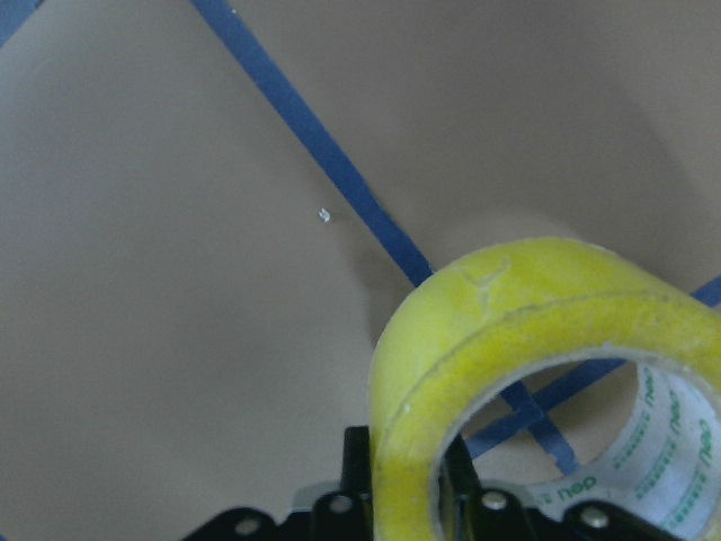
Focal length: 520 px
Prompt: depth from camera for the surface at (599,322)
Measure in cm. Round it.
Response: 12cm

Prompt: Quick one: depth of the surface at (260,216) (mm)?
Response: 197mm

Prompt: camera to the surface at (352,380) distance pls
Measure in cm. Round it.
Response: 21cm

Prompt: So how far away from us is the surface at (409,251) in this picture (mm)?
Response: 198mm

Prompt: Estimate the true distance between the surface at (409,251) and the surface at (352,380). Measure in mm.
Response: 59mm

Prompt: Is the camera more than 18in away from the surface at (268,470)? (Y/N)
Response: N

